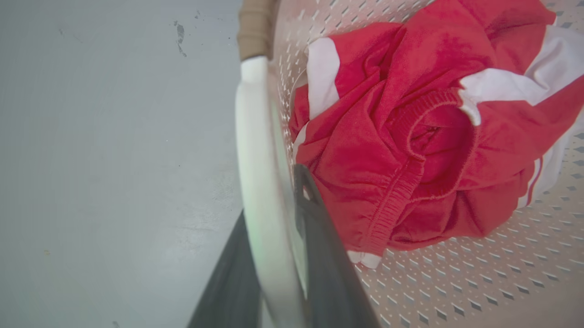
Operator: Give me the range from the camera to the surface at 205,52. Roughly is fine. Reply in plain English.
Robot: Somewhere near 25 cm.
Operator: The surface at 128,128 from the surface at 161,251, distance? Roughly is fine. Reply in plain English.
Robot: My estimate is 16 cm.
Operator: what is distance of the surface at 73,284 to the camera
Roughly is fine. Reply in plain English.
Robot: That's 29 cm.
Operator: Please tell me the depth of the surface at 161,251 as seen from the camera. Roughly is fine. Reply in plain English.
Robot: 29 cm or so.
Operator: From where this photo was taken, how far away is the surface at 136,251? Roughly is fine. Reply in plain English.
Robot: The depth is 29 cm.
